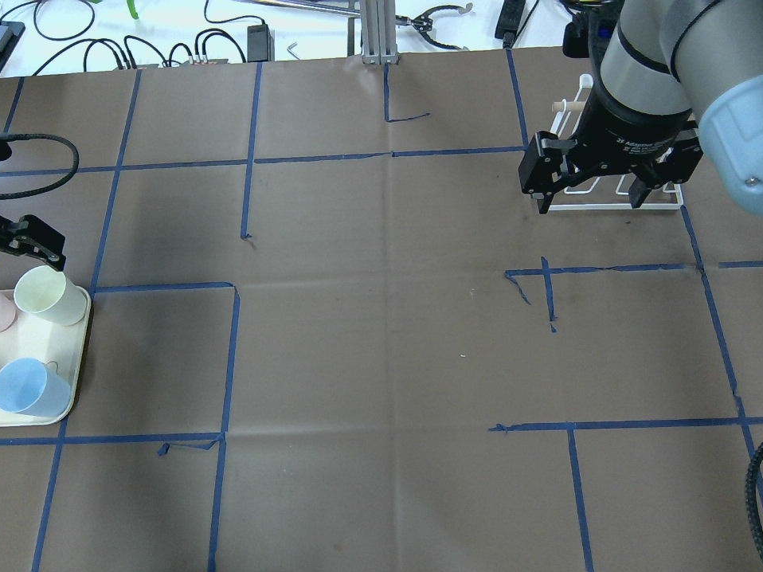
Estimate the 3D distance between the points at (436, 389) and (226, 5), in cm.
102.9
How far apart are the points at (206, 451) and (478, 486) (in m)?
0.382
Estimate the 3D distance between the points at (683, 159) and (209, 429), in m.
0.676
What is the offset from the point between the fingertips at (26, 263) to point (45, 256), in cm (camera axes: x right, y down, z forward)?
5.4, -0.6, -4.9
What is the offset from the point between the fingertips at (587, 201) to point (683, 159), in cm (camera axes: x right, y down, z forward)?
5.3, -2.4, -8.3
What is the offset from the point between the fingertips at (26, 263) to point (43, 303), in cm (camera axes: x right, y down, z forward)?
-6.8, 5.5, 14.8
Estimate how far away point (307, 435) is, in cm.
79.2
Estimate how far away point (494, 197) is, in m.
0.938
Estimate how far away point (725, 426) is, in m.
0.766
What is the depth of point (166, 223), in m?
0.951
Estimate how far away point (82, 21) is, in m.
1.293
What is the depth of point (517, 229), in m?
0.906
